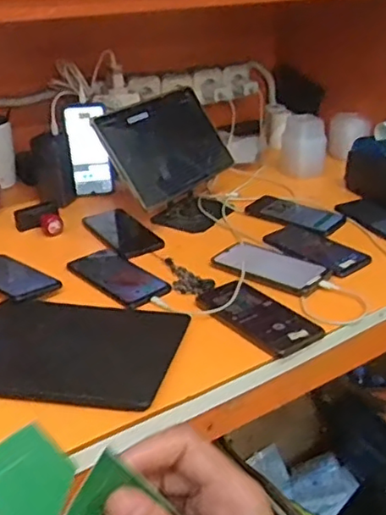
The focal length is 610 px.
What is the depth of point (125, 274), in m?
0.877
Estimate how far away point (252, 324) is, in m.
0.773
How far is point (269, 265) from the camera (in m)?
0.873
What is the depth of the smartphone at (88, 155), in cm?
113.7
